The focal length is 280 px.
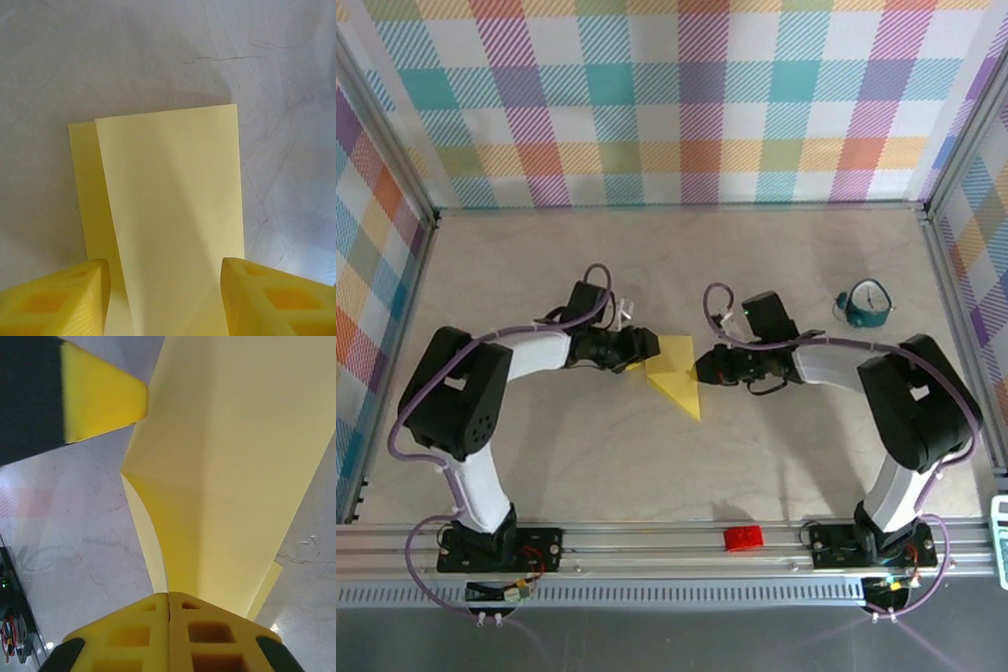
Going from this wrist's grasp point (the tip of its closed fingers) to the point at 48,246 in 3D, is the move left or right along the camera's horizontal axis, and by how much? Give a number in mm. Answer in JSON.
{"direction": "left", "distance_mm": 39}

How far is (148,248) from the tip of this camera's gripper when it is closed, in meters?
0.021

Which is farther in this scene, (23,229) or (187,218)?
(187,218)

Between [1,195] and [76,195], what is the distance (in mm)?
24

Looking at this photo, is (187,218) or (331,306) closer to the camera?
(331,306)

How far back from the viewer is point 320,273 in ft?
1.058

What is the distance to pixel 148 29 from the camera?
0.343 ft

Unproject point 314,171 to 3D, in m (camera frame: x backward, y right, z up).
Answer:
(-0.254, 0.134, -0.004)

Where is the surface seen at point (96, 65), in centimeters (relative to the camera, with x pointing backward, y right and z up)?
(-9.2, -2.4, 3.5)

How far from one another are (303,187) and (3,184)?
9.19 inches

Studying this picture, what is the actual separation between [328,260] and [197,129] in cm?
30.6

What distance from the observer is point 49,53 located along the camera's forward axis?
0.267 feet

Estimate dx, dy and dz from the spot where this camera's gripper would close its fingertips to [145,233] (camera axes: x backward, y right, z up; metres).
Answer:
(-0.018, -0.008, 0.009)

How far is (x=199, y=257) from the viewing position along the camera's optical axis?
0.139 metres

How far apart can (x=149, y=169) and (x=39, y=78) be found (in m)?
0.050

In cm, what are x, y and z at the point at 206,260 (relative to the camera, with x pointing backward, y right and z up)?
(-14.4, 2.0, -4.9)

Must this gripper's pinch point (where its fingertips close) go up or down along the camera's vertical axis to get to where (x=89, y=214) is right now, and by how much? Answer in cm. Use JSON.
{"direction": "up", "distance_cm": 1.9}

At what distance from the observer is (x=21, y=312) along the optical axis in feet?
0.199

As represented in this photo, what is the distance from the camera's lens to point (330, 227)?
0.322 metres

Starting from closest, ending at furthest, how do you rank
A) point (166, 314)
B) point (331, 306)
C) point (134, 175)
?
1. point (331, 306)
2. point (134, 175)
3. point (166, 314)

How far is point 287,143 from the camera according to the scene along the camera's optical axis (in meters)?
0.206

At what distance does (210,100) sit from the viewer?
0.447 feet

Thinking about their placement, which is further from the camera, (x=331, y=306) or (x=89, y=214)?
(x=89, y=214)

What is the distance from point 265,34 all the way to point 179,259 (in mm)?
136

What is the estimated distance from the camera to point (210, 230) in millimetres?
143

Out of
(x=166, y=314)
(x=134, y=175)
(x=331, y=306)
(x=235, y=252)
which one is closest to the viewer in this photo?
(x=331, y=306)

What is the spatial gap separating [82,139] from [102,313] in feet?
0.182
